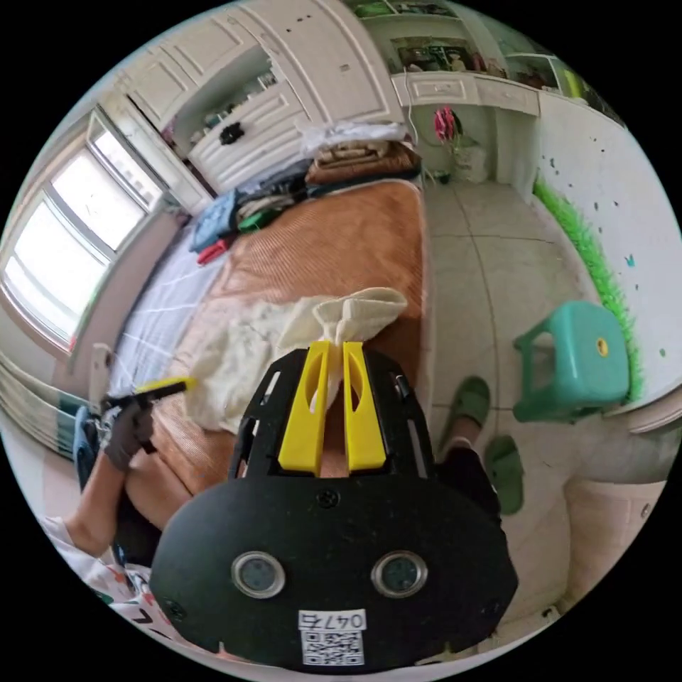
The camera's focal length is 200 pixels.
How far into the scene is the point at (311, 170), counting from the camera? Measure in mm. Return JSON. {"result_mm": 464}
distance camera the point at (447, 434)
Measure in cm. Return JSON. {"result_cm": 54.2}
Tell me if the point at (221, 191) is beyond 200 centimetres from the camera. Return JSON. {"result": false}
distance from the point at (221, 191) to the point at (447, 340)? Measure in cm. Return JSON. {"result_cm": 184.3}
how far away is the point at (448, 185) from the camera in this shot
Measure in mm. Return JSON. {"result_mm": 1107}
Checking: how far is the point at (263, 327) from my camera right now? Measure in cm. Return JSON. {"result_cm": 33.6}
